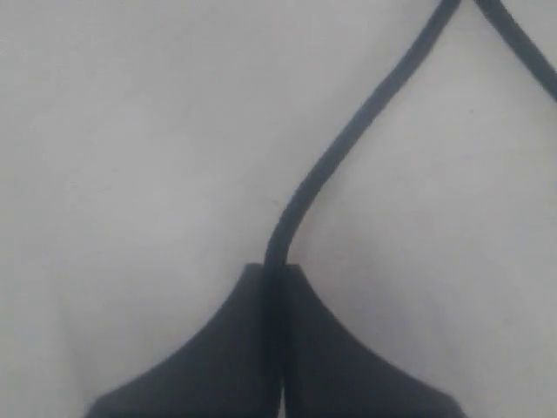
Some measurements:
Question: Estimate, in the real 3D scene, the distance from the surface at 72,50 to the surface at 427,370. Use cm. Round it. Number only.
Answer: 19

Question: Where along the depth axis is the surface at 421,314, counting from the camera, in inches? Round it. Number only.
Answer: 6

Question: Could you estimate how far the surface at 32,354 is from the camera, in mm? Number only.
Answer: 160

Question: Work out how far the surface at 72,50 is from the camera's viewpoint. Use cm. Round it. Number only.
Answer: 18

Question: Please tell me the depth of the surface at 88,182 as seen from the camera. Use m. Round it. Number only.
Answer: 0.17

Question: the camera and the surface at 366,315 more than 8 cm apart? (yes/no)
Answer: Yes

